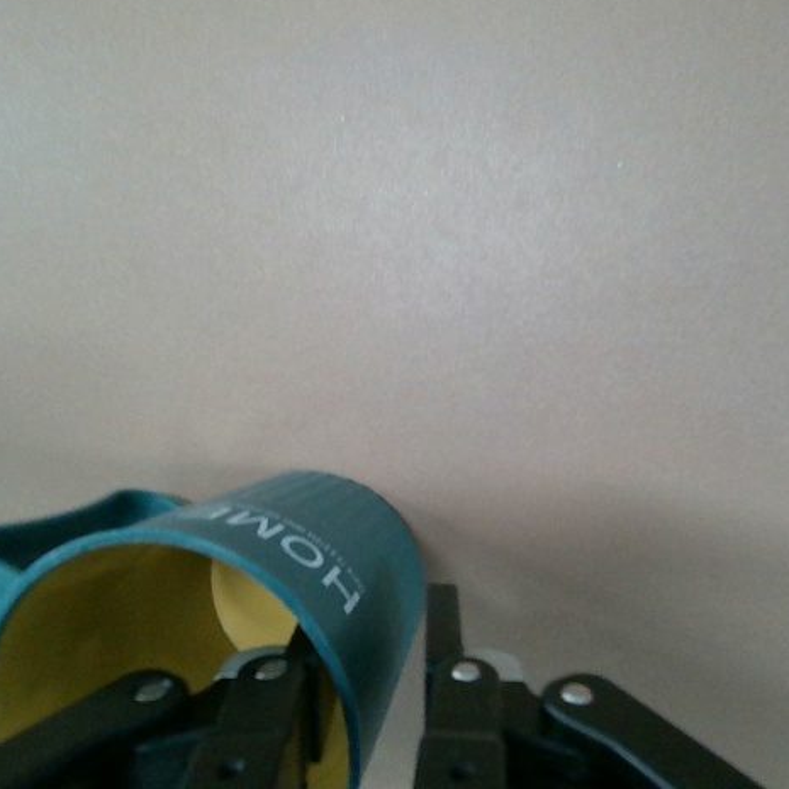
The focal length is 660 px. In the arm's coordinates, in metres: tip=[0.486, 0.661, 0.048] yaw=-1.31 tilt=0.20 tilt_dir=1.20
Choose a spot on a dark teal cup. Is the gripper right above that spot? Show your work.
Dark teal cup: pixel (294, 543)
Going straight down, the gripper lands at: (388, 623)
Gap right in the image ≈ -0.017 m
Gap up in the image ≈ 0.023 m
Image right, in the arm's axes = (cos(yaw), sin(yaw)) = (cos(-1.31), sin(-1.31)) = (0.258, -0.966)
Image up, in the arm's axes = (-sin(yaw), cos(yaw)) = (0.966, 0.258)
Move = gap right × image right + gap up × image up = -0.017 × (0.258, -0.966) + 0.023 × (0.966, 0.258) = (0.018, 0.022) m
New position = tip + move = (0.486, 0.661) + (0.018, 0.022) = (0.504, 0.683) m
Distance to move = √(0.018² + 0.022²) = 0.028 m
Lined up (within 0.02 m)? 0.028 ≥ 0.02, so no
